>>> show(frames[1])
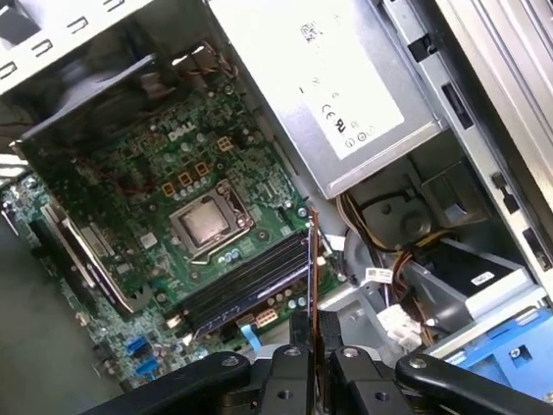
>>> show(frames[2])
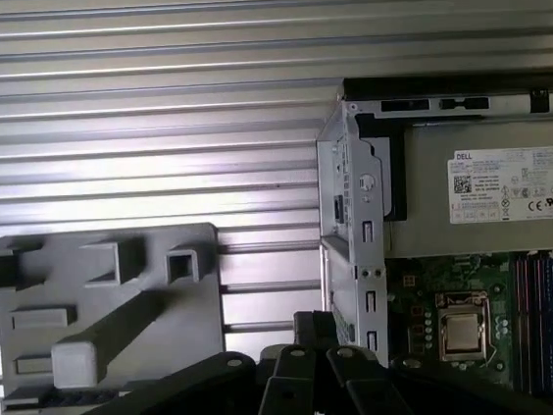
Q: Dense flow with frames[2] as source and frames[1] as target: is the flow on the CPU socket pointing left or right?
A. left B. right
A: A.
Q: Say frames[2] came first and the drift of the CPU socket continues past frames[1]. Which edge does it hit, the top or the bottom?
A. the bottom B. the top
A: B.
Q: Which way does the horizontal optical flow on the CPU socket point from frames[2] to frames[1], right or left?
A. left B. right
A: A.
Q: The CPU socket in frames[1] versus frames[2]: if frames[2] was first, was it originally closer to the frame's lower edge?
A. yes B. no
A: A.
